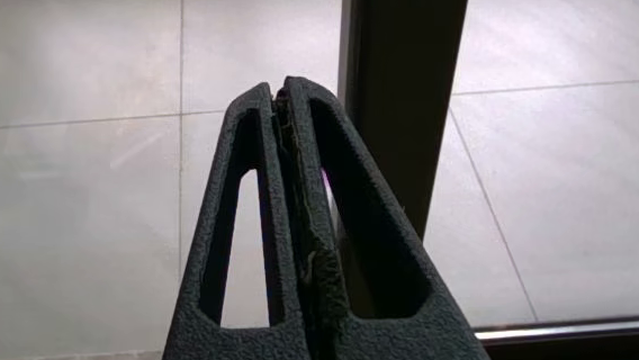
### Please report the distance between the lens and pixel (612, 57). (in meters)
~1.964 meters

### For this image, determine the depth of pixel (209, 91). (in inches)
~73.1 inches

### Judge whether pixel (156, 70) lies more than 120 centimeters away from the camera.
Yep

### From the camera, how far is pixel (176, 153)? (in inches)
~67.3 inches

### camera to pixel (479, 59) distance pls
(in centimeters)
~196.9 centimeters

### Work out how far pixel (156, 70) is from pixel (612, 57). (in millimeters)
~1187 millimeters

